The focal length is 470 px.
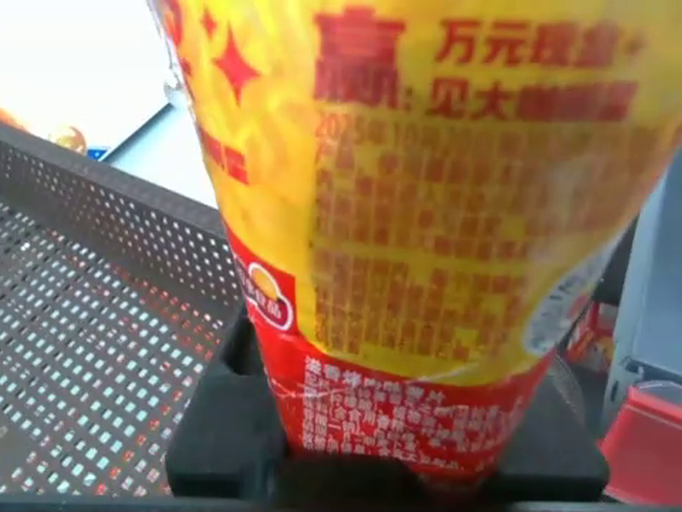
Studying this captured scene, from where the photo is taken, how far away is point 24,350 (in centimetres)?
33.8

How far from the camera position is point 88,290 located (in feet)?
1.209

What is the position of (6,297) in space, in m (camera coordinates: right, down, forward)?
(-0.268, 0.034, 0.366)

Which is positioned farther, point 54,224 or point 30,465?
point 54,224

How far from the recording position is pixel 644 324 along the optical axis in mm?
163

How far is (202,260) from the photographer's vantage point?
0.318 metres

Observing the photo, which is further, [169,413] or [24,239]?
[24,239]

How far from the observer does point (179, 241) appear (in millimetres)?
318

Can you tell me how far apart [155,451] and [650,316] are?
10.78 inches

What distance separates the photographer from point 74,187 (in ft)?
1.149

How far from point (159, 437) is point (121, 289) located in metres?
0.131

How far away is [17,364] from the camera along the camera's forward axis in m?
0.332

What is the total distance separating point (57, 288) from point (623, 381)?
38.5 cm

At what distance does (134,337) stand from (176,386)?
56mm

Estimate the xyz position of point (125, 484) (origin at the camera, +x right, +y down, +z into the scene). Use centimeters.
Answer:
(-12.9, 13.8, 27.7)

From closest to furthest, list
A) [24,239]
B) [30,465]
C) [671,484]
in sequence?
[671,484] < [30,465] < [24,239]

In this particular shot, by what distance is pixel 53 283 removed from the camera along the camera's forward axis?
0.373 m
